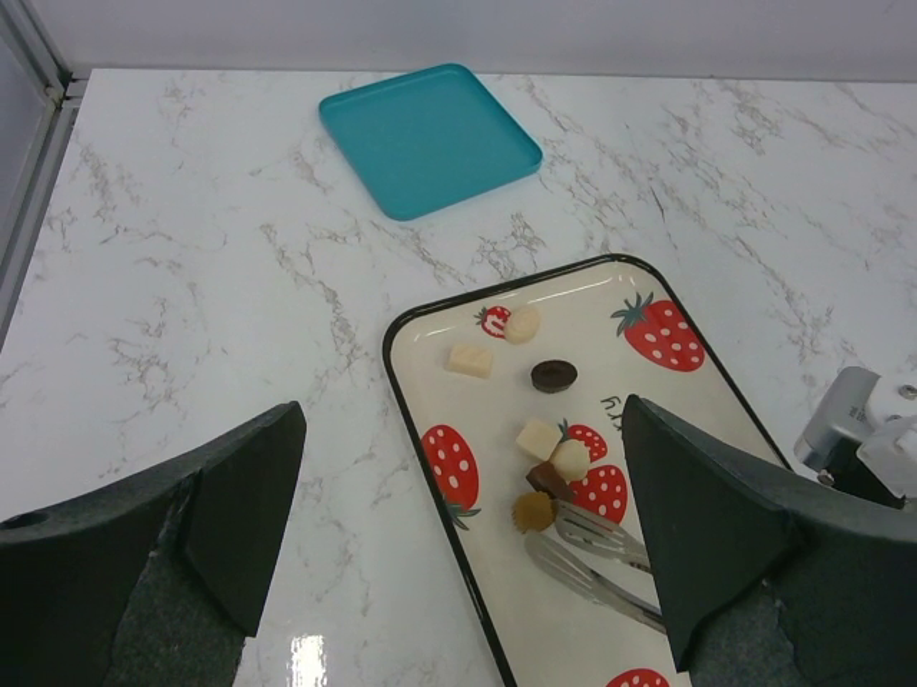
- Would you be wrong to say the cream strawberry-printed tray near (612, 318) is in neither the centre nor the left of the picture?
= no
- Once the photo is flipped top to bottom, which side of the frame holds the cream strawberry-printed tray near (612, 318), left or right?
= right
